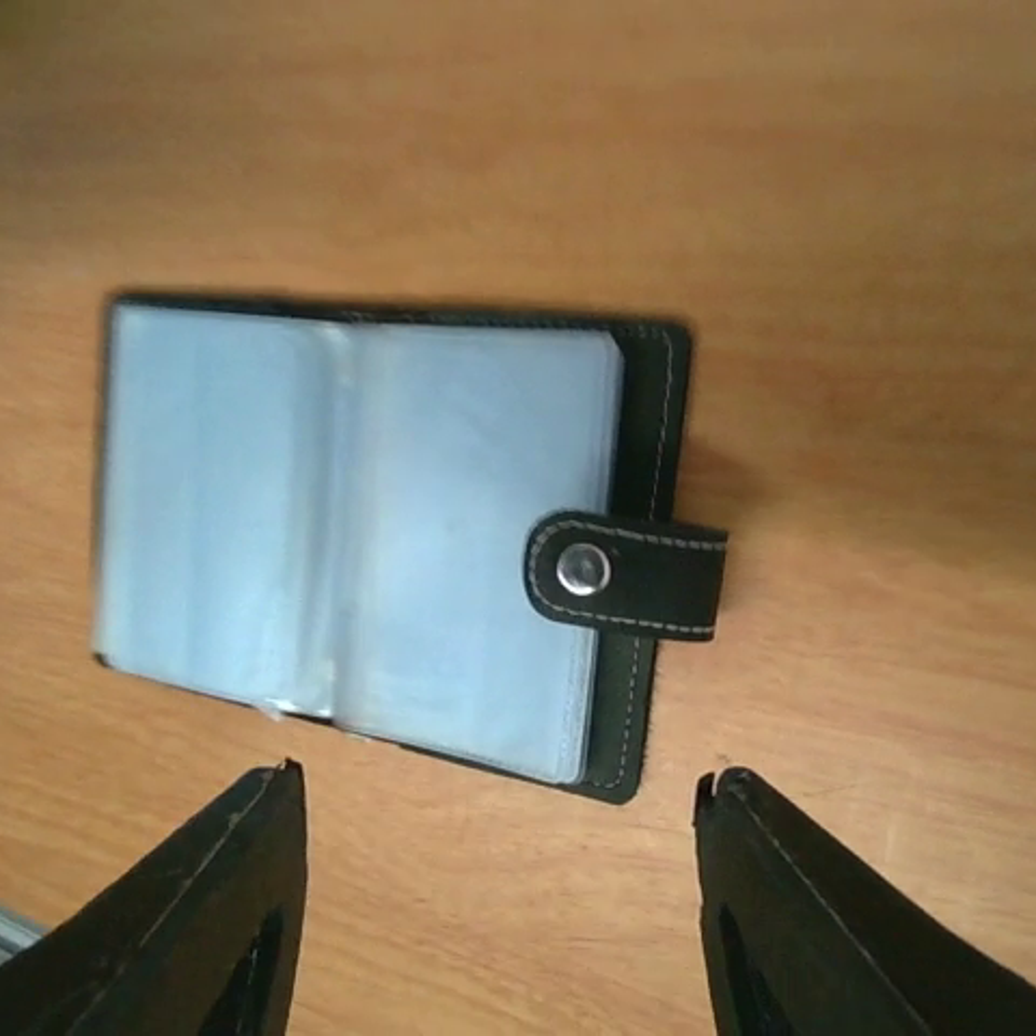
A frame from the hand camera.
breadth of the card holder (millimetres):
100
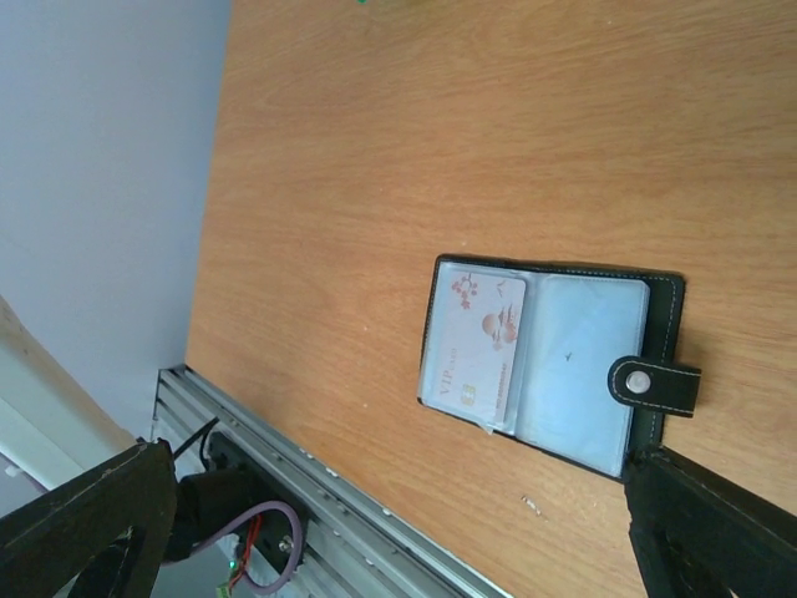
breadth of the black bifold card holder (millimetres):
103
